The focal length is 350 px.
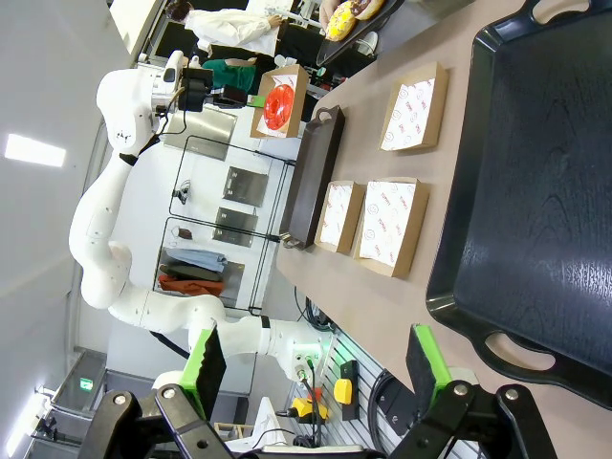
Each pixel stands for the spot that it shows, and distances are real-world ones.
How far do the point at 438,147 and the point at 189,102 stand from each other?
0.474 m

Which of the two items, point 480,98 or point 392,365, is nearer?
point 480,98

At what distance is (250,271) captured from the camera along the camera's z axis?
4334 mm

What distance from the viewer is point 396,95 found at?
57.3cm

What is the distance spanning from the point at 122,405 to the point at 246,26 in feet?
7.692

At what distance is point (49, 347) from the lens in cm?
280.3

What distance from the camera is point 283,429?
0.978 meters

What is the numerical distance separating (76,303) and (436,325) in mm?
4320

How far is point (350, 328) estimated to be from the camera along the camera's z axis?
0.597 meters

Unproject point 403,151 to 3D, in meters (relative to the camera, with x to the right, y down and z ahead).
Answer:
(0.155, -0.143, 0.556)

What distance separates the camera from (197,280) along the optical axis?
4.078m

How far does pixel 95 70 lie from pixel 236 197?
89.58 inches

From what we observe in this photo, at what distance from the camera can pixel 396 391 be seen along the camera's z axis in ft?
2.040

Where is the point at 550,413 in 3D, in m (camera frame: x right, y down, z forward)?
(0.209, 0.153, 0.223)

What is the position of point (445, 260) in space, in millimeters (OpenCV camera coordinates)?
(157, 27, 385)

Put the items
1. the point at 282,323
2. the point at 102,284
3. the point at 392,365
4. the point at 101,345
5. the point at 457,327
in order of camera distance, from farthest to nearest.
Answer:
the point at 101,345, the point at 282,323, the point at 102,284, the point at 392,365, the point at 457,327

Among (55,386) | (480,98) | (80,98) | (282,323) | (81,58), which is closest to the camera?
(480,98)

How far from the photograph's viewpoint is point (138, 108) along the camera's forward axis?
1.930 feet

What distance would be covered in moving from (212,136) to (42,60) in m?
2.494

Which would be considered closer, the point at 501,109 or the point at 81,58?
the point at 501,109

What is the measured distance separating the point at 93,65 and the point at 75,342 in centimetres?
322.0

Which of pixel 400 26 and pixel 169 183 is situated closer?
pixel 400 26

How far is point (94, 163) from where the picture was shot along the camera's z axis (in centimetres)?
328.7
